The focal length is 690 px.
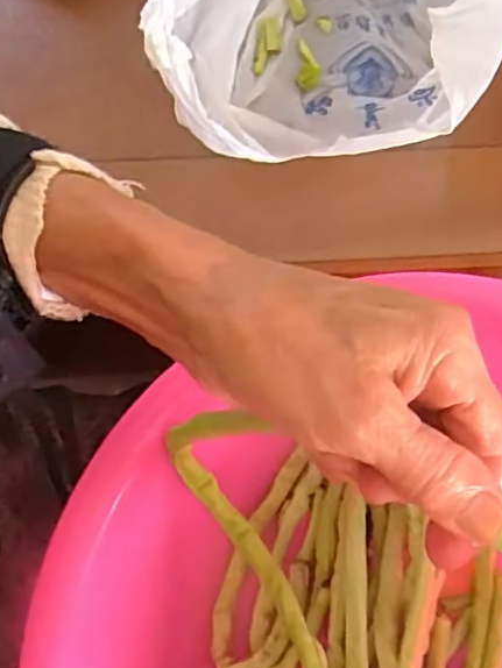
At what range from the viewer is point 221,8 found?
1.315ft

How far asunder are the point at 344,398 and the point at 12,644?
0.210 metres

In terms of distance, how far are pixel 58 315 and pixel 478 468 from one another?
0.516 ft

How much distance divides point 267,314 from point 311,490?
198mm

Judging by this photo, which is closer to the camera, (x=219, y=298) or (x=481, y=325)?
(x=219, y=298)

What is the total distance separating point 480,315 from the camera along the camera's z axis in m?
0.297

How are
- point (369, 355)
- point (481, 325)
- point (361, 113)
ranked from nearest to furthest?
point (369, 355)
point (481, 325)
point (361, 113)

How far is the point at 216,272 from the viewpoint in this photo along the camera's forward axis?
20.5 cm

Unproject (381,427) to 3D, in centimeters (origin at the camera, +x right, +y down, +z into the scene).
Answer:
(3.6, 2.5, 18.6)

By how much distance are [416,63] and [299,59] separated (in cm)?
7.4

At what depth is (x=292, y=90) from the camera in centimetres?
41.6

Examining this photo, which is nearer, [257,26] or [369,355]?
[369,355]

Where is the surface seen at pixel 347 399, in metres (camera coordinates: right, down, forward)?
(0.027, 0.017, 0.185)

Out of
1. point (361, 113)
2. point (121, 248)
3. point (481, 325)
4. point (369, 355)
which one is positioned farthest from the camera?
point (361, 113)

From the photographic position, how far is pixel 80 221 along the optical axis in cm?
22.6

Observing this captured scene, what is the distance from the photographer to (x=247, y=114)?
1.280 ft

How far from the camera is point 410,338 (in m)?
0.192

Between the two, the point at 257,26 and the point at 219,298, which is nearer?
the point at 219,298

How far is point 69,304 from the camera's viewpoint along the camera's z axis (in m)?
0.261

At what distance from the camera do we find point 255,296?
19.8cm

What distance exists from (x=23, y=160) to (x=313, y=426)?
0.441 ft

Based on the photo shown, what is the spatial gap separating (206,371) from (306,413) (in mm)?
41

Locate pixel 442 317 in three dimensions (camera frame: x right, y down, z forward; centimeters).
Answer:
(5.6, -0.5, 19.6)
